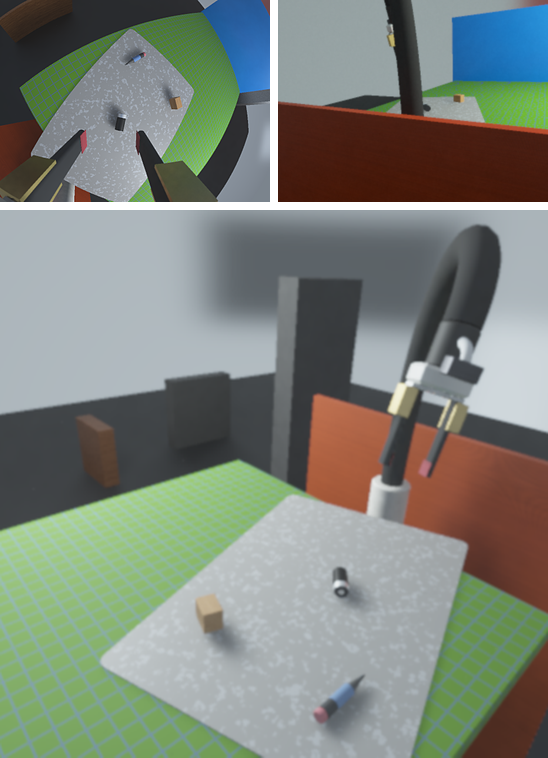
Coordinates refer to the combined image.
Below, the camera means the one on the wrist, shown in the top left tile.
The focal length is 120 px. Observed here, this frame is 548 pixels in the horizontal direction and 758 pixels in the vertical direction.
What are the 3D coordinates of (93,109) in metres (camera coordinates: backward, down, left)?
(-0.333, 0.026, 0.121)

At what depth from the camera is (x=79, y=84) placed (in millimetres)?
321

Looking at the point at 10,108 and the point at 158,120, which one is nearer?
the point at 158,120

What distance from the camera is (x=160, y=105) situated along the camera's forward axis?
0.43 m

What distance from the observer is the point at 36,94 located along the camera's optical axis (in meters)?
0.27

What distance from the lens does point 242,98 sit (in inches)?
50.26

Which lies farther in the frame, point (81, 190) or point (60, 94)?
point (81, 190)

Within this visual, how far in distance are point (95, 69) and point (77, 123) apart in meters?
0.17

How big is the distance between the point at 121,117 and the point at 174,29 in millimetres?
509

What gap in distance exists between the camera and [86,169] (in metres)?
0.31

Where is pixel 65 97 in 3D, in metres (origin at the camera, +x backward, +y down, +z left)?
(-0.303, -0.011, 0.199)

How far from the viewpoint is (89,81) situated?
1.095 feet

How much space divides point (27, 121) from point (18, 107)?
48.7 centimetres

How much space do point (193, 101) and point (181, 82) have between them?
0.12 m

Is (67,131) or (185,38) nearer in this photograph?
(67,131)

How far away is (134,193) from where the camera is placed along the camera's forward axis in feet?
1.20

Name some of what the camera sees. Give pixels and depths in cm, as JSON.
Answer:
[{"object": "block", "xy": [175, 103], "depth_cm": 41.8}, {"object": "battery", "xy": [120, 121], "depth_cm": 33.8}, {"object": "marker", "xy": [136, 58], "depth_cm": 38.5}]

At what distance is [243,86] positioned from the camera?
2.645 ft
